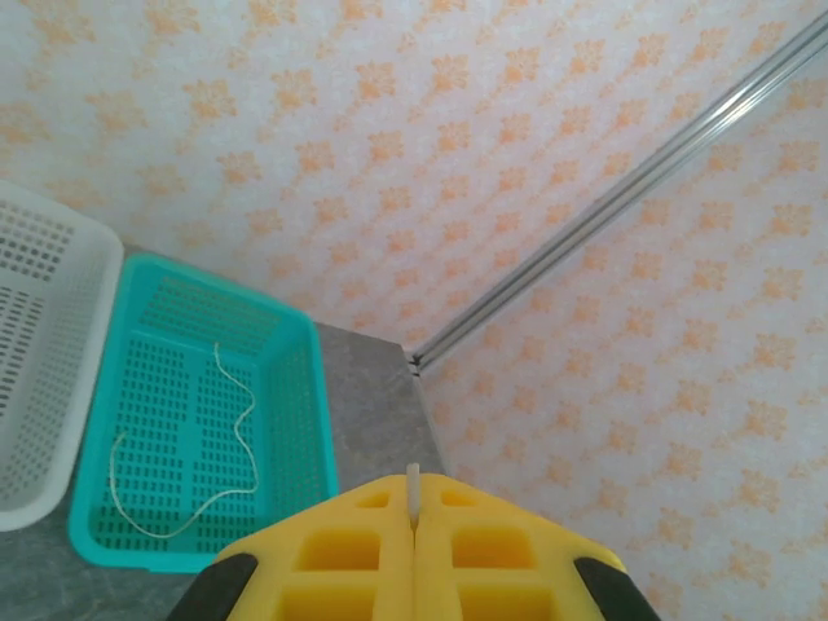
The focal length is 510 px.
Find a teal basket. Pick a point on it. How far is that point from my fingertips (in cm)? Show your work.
Where the fingertips would meet: at (414, 500), depth ~ 9.4 cm
Teal basket: at (162, 391), depth ~ 62.0 cm
Forward = object depth - fingertip depth = 62.0 - 9.4 = 52.6 cm
Right of the fingertips ~ -30.1 cm
Down from the fingertips ~ 6.3 cm
Straight-line distance = sqrt(forward**2 + right**2 + down**2) = sqrt(52.6**2 + (-30.1)**2 + 6.3**2) = 60.9 cm
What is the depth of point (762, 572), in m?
0.641
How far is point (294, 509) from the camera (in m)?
0.590
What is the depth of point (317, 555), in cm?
7.2
